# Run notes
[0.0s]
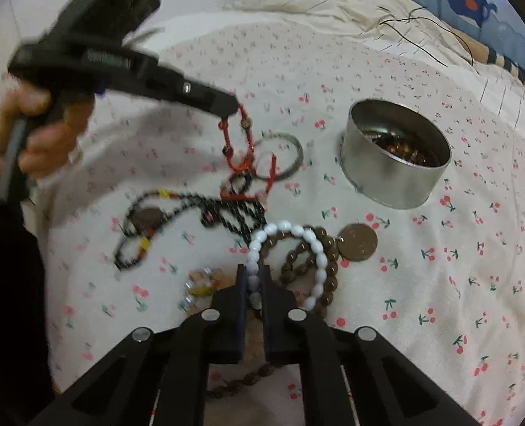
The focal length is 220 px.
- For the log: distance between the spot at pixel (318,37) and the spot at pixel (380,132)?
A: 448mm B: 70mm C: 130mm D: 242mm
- A
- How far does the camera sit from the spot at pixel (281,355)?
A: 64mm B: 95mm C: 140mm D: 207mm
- A
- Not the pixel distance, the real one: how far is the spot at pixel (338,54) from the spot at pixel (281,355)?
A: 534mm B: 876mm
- A
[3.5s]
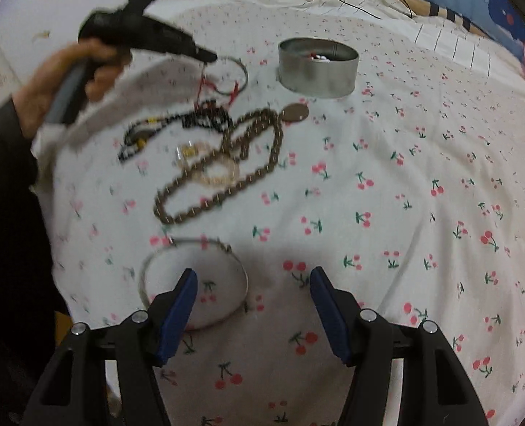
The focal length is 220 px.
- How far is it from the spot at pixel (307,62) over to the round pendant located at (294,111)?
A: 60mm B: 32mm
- A
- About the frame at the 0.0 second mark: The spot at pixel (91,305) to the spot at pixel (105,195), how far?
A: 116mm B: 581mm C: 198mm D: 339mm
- A
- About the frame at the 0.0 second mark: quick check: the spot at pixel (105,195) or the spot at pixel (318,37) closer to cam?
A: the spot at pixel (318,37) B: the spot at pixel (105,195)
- B
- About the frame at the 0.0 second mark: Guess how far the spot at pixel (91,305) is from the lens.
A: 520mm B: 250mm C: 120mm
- C
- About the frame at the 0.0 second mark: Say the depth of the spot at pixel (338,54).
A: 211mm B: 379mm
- B
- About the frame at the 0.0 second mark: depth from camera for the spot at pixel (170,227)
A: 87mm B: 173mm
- B
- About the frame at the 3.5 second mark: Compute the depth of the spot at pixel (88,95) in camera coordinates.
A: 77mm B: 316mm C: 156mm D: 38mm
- C
